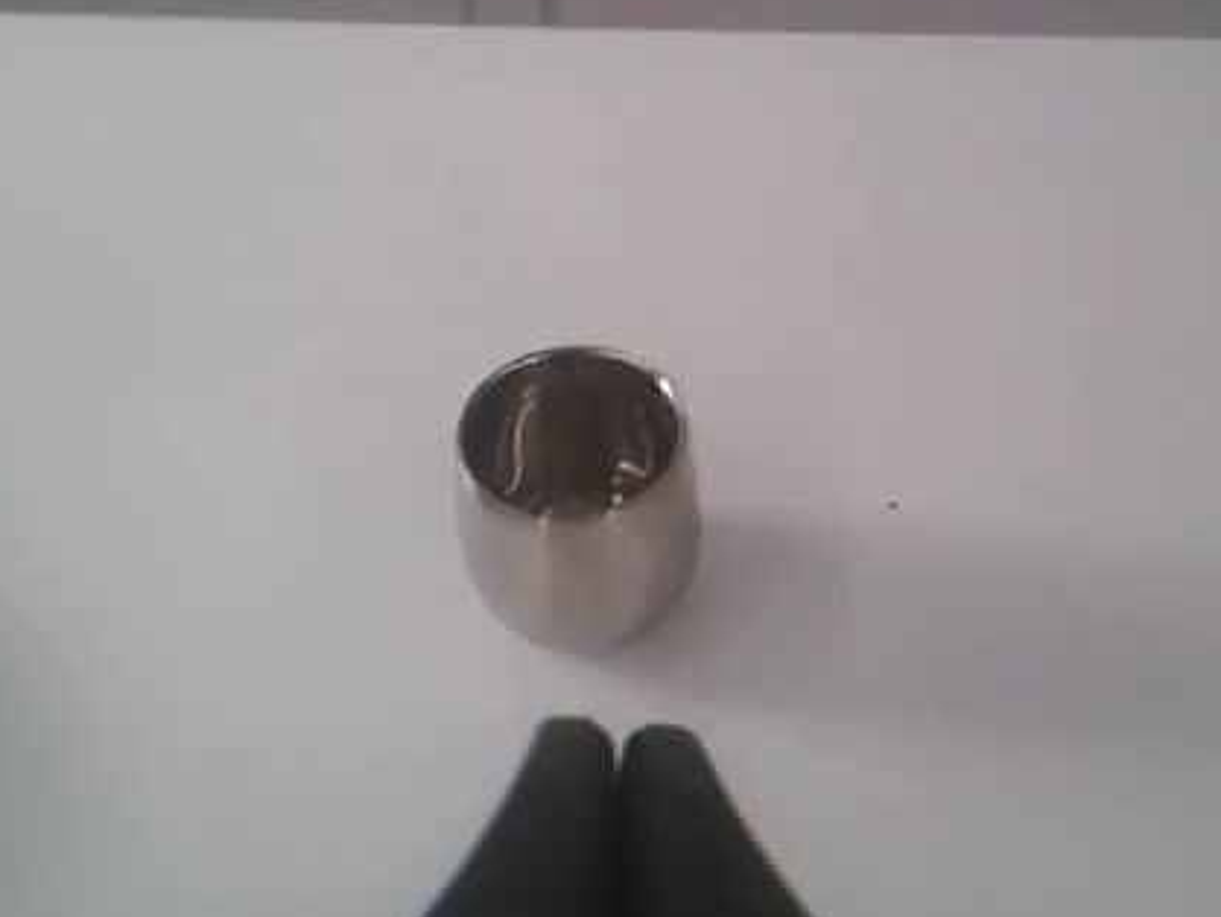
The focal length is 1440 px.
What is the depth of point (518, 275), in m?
0.584
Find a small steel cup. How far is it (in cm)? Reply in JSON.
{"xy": [594, 527], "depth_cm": 40.3}
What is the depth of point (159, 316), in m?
0.582
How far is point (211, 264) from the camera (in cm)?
60.1
